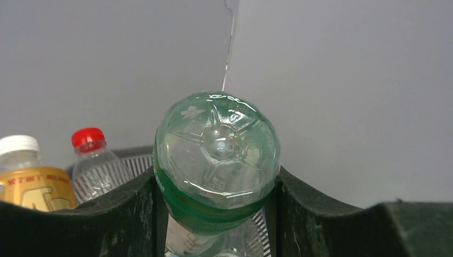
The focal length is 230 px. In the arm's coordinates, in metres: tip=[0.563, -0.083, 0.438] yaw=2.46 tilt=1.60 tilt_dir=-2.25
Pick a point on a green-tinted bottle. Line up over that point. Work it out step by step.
Green-tinted bottle: pixel (216, 148)
Spot straight below the gripper: (217, 158)
Offset right in the picture ≈ -0.004 m
Offset up in the picture ≈ -0.027 m (measured parallel to the ground, though from here the point appears above the landing spot)
Picture right, in the arm's axes = (cos(yaw), sin(yaw)) = (cos(2.46), sin(2.46)) = (-0.777, 0.630)
Picture up, in the arm's axes = (-sin(yaw), cos(yaw)) = (-0.630, -0.777)
Move = offset right · picture right + offset up · picture up = -0.004 · (-0.777, 0.630) + (-0.027) · (-0.630, -0.777) = (0.020, 0.018) m
Target = tip + move = (0.563, -0.083) + (0.020, 0.018) = (0.583, -0.065) m
Distance to move = √(0.020² + 0.018²) = 0.027 m
Lined up before the move (within 0.02 m)? 0.027 ≥ 0.02, so no
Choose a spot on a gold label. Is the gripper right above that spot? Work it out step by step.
Gold label: pixel (26, 179)
Spot straight below the gripper: (217, 158)
Offset right in the picture ≈ -0.149 m
Offset up in the picture ≈ 0.009 m (measured parallel to the ground, though from here the point appears below the landing spot)
Picture right, in the arm's axes = (cos(yaw), sin(yaw)) = (cos(2.46), sin(2.46)) = (-0.777, 0.630)
Picture up, in the arm's axes = (-sin(yaw), cos(yaw)) = (-0.630, -0.777)
Move = offset right · picture right + offset up · picture up = -0.149 · (-0.777, 0.630) + 0.009 · (-0.630, -0.777) = (0.110, -0.101) m
Target = tip + move = (0.563, -0.083) + (0.110, -0.101) = (0.673, -0.184) m
Distance to move = √(0.110² + (-0.101)²) = 0.149 m
Lined up (within 0.02 m)? 0.149 ≥ 0.02, so no
